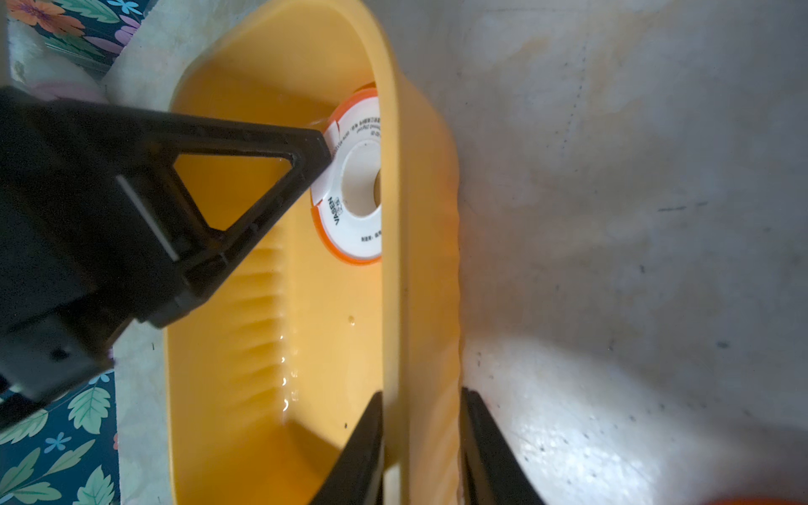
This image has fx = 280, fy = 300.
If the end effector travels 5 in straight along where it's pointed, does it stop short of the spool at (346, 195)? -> nope
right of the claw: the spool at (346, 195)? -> nope
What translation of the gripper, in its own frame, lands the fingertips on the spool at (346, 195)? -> left 1.3 in, up 1.9 in, forward 2.7 in
